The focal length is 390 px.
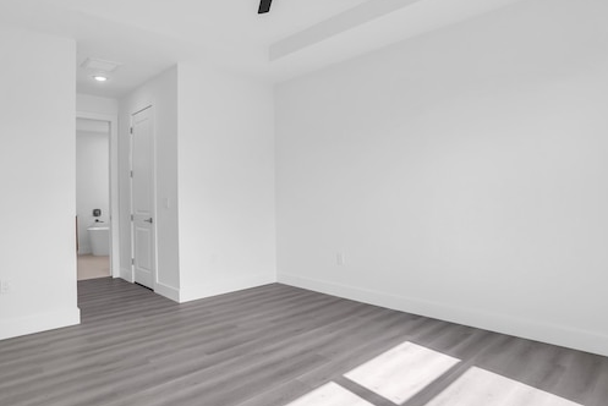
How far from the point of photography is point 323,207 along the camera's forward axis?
4767 mm

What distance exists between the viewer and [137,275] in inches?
209

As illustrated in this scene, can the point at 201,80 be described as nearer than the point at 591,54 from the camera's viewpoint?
No

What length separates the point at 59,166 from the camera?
349 centimetres

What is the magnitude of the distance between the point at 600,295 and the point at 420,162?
1758 mm

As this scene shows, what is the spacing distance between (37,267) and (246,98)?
3036 mm

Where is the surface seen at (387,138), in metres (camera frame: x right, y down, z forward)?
(0.87, -0.67, 4.10)

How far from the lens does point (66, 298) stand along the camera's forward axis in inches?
139

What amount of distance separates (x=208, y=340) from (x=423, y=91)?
119 inches

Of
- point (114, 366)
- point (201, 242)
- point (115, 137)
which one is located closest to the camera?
point (114, 366)

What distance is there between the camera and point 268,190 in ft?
17.4

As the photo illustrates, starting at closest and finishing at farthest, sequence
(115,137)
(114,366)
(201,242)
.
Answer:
(114,366), (201,242), (115,137)

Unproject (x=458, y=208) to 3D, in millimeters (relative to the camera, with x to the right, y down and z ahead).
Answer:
(1398, 51, 3566)

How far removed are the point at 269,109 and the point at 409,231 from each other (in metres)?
2.61

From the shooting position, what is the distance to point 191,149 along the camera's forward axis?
14.6 ft

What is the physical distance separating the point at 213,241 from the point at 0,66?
2.63 meters

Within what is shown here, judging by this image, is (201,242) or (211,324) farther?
(201,242)

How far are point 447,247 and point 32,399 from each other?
333 centimetres

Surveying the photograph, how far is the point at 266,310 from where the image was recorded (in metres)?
4.02

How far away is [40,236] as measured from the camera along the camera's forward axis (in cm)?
340

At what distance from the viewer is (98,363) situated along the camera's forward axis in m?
2.70

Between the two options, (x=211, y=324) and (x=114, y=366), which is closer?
(x=114, y=366)

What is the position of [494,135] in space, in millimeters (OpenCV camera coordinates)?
(1609, -573, 3326)
